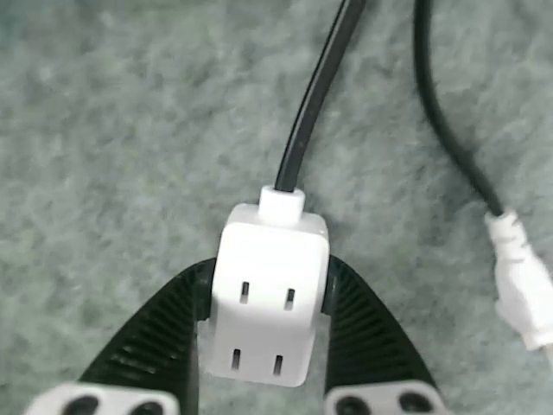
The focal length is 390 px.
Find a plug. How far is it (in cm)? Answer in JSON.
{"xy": [270, 276], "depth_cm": 10.8}
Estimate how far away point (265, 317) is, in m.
0.11
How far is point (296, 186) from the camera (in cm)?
11.8
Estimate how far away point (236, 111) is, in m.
0.11
